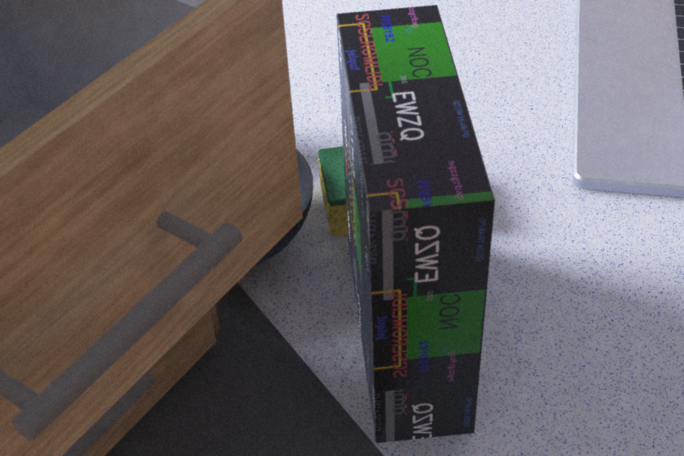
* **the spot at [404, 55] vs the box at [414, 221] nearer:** The box at [414, 221]
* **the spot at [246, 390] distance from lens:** 0.676 metres
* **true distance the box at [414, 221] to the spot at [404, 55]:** 0.127 metres
